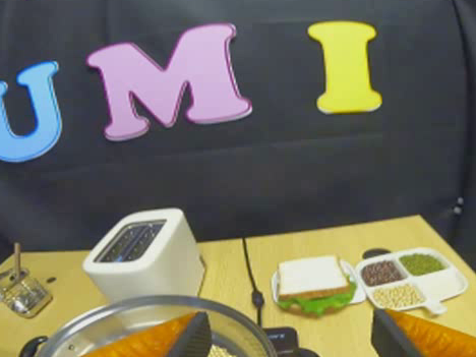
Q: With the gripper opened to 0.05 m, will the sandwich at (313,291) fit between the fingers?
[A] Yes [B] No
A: [B]
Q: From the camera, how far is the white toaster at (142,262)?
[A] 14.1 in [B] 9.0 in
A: [A]
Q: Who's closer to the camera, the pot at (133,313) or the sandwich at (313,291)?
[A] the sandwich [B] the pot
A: [B]
